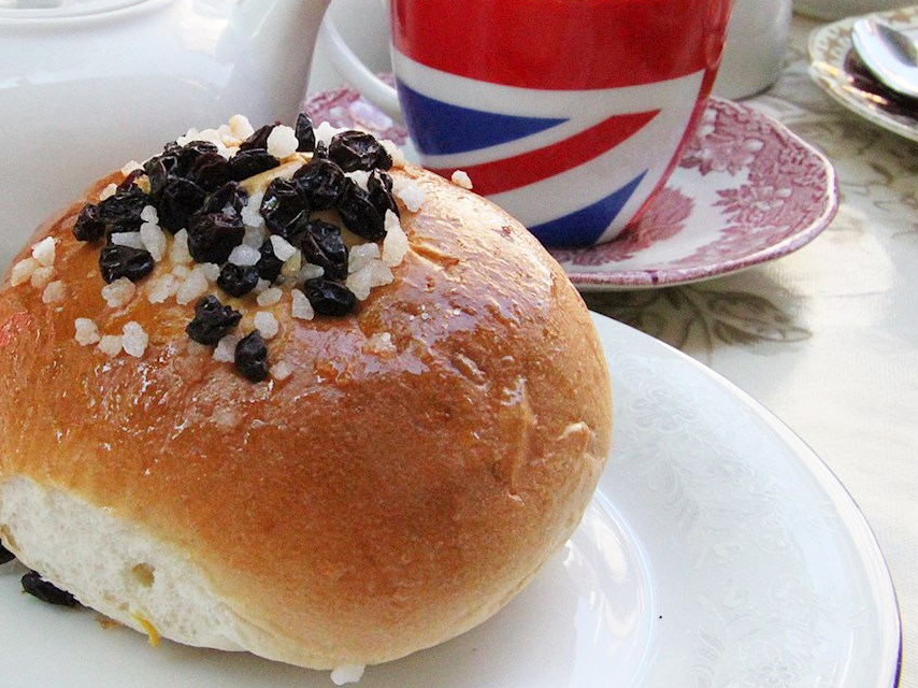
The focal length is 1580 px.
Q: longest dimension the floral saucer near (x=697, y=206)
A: Around 12.9 cm long.
